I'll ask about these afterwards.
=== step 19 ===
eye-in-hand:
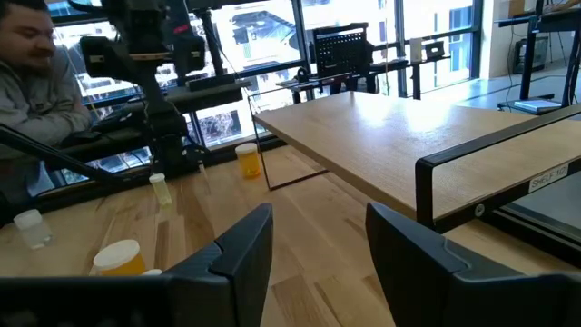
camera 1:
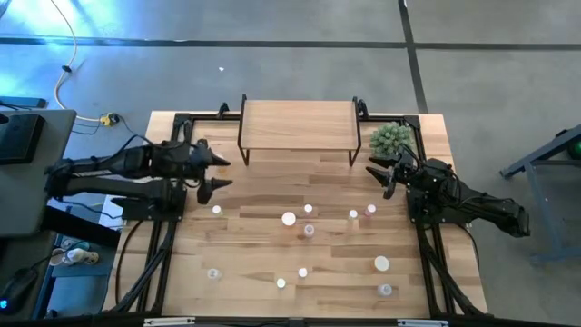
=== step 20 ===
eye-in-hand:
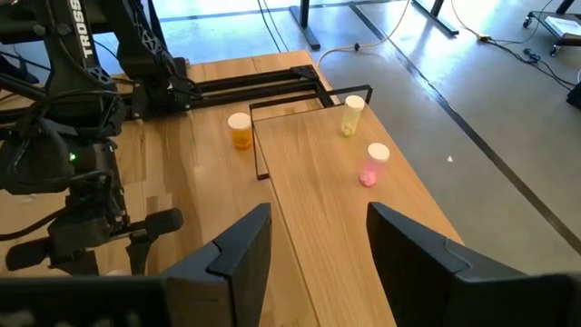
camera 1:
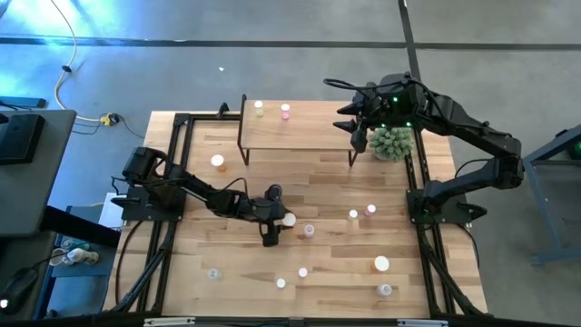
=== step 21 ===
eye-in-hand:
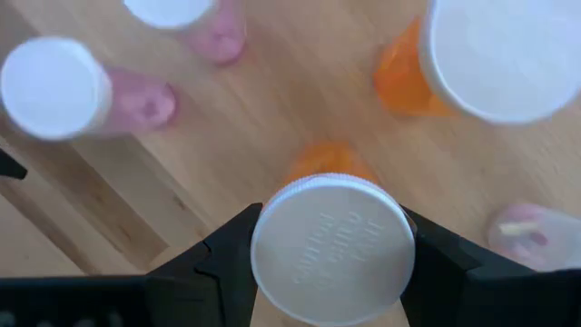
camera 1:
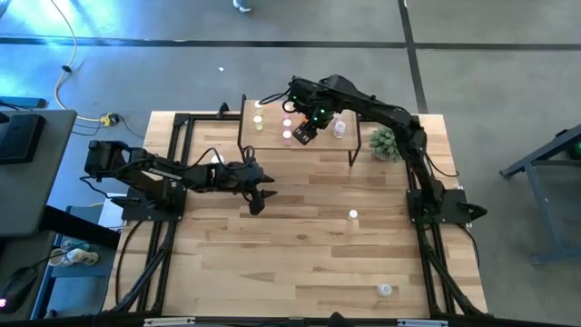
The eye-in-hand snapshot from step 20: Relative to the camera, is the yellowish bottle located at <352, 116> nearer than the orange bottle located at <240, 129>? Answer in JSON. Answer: {"estimate": true}
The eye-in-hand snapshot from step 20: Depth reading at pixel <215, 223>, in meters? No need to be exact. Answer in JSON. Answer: {"estimate_m": 0.5}
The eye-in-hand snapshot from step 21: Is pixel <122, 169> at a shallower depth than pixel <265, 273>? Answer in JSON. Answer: {"estimate": false}
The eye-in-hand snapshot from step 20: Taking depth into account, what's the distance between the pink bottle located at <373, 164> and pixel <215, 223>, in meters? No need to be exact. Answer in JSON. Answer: {"estimate_m": 0.3}
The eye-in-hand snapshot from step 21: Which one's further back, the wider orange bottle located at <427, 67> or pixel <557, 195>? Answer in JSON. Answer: {"estimate": "pixel <557, 195>"}
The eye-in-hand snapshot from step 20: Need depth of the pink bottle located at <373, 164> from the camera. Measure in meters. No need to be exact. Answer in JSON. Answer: {"estimate_m": 0.4}
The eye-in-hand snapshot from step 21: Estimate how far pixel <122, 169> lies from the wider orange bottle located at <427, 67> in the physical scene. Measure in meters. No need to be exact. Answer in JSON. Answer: {"estimate_m": 0.3}
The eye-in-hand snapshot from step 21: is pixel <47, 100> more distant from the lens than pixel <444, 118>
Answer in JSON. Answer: {"estimate": false}
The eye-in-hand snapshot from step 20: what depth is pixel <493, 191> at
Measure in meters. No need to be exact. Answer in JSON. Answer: {"estimate_m": 1.6}
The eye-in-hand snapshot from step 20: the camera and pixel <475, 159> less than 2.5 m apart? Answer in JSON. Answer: {"estimate": true}
